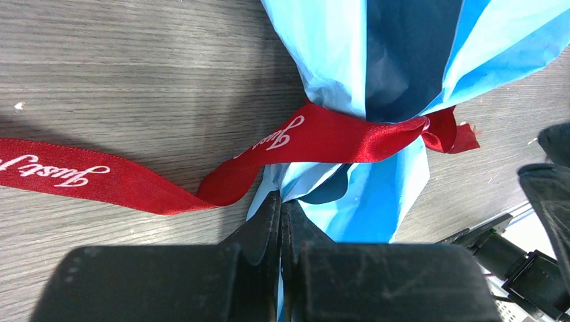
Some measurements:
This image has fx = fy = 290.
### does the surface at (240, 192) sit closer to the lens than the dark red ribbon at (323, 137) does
no

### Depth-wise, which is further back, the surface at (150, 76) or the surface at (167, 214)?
the surface at (167, 214)

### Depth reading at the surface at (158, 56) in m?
0.115 metres

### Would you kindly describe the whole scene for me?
A strip of red ribbon with white cursive lettering lies across crumpled light blue and dark blue sheet material on a grey wood-grain surface. Dark gripper fingers reach in from the bottom and the right. Some black equipment is visible in the lower right corner.

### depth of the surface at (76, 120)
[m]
0.111 metres

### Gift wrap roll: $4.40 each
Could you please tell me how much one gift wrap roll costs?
One gift wrap roll costs $4.40.

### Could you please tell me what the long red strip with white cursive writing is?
It is a fabric ribbon with white lettering printed on it.

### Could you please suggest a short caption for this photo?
Gripper working with ribbon and wrapping

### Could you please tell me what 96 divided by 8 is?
It is 12

